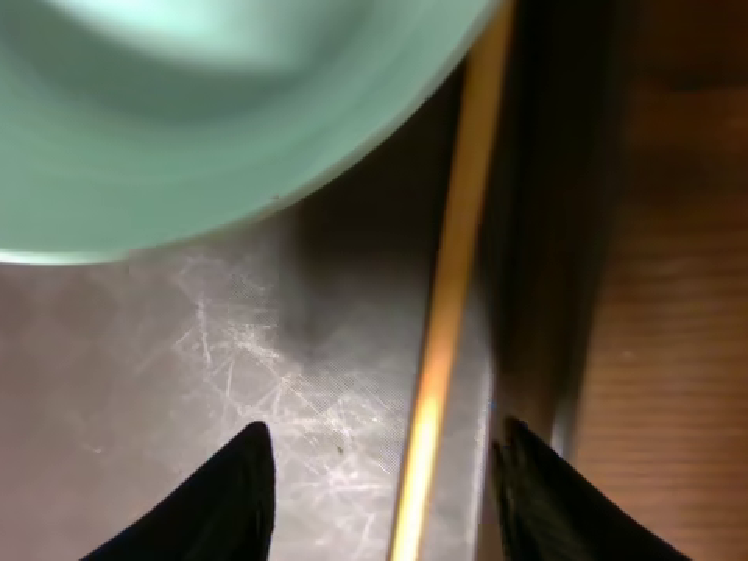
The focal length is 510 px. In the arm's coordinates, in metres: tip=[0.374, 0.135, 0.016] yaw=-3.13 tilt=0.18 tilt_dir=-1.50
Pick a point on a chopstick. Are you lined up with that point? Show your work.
Chopstick: at (449, 267)
Spot straight below the gripper: (375, 398)
Gap right in the image ≈ 0.015 m
Gap up in the image ≈ 0.033 m
Image right, in the arm's axes = (cos(yaw), sin(yaw)) = (cos(-3.13), sin(-3.13)) = (-1.000, -0.012)
Image up, in the arm's axes = (-sin(yaw), cos(yaw)) = (0.012, -1.000)
Move = gap right * image right + gap up * image up = 0.015 * (-1.000, -0.012) + 0.033 * (0.012, -1.000) = (-0.015, -0.033) m
Goal = tip + move = (0.374, 0.135) + (-0.015, -0.033) = (0.359, 0.102) m
Distance to move = sqrt((-0.015)^2 + (-0.033)^2) = 0.036 m
Lined up (within 0.02 m)? 0.036 >= 0.02, so no
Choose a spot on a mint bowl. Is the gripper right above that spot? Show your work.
Mint bowl: at (176, 108)
Spot straight below the gripper: (375, 398)
Gap right in the image ≈ -0.040 m
Gap up in the image ≈ 0.064 m
Image right, in the arm's axes = (cos(yaw), sin(yaw)) = (cos(-3.13), sin(-3.13)) = (-1.000, -0.012)
Image up, in the arm's axes = (-sin(yaw), cos(yaw)) = (0.012, -1.000)
Move = gap right * image right + gap up * image up = -0.040 * (-1.000, -0.012) + 0.064 * (0.012, -1.000) = (0.041, -0.064) m
Goal = tip + move = (0.374, 0.135) + (0.041, -0.064) = (0.415, 0.071) m
Distance to move = sqrt(0.041^2 + (-0.064)^2) = 0.076 m
Lined up (within 0.02 m)? 0.076 >= 0.02, so no
